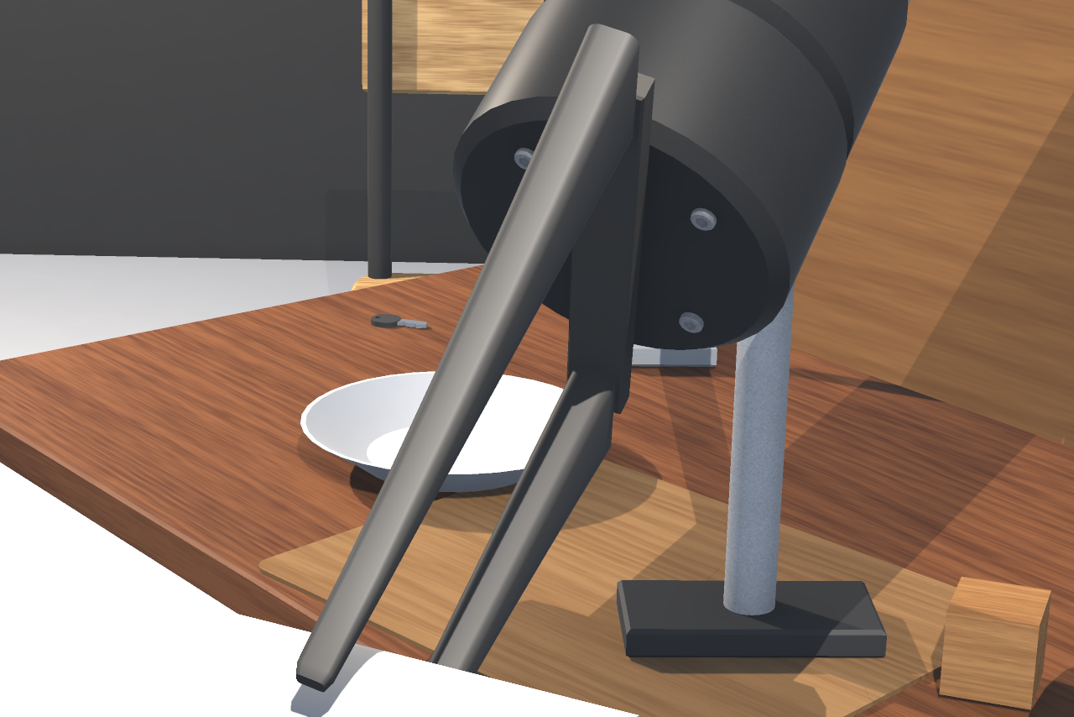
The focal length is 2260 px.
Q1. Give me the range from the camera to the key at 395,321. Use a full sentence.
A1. The key at 395,321 is at a depth of 159 centimetres.

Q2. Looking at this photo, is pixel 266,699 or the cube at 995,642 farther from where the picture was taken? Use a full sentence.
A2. Comparing how far pixel 266,699 and the cube at 995,642 are from the camera, the farther is the cube at 995,642.

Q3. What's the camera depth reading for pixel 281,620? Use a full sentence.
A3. Along the camera's viewing axis, pixel 281,620 is 116 centimetres out.

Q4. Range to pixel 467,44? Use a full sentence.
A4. From where the picture was taken, pixel 467,44 is about 256 centimetres away.

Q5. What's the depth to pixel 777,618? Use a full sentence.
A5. The distance from the camera to pixel 777,618 is 110 centimetres.

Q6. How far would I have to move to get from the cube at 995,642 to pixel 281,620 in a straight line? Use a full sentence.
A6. Taking depth into account, the cube at 995,642 and pixel 281,620 are 36 centimetres apart.

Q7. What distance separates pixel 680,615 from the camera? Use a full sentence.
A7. Seen from the camera, pixel 680,615 lies at a depth of 110 centimetres.

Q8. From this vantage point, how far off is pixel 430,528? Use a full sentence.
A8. The camera sees pixel 430,528 at a depth of 124 centimetres.

